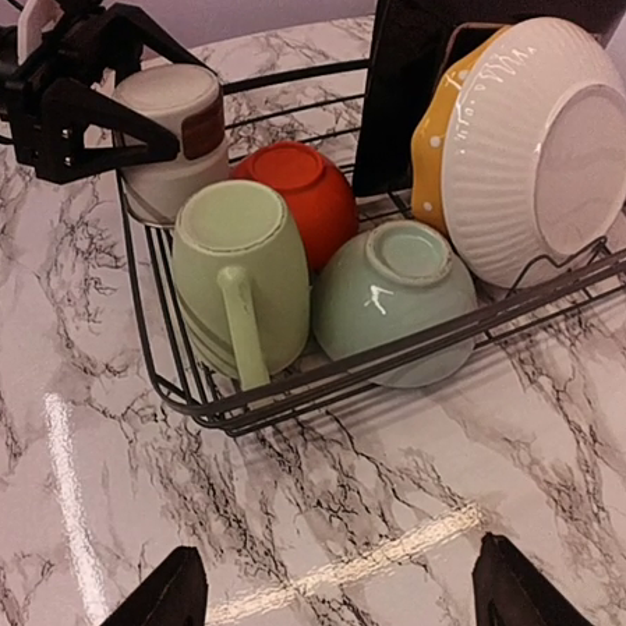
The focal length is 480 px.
<question>Does a leftward nudge carry the yellow plate at (427, 145) away from the centre or toward the centre of the image?</question>
<answer>toward the centre</answer>
<question>Which side of the frame should the arm head for if it wants to avoid the yellow plate at (427, 145): right or left?</question>
<answer>left</answer>
<question>To slip past the white bowl at (541, 135) without contact, should the gripper travel along the right or left part of the frame?</question>
<answer>left</answer>
<question>If an object sitting exactly at the photo's centre swapped places with the white bowl at (541, 135), which way would the white bowl at (541, 135) move, right or left?</question>
<answer>left</answer>
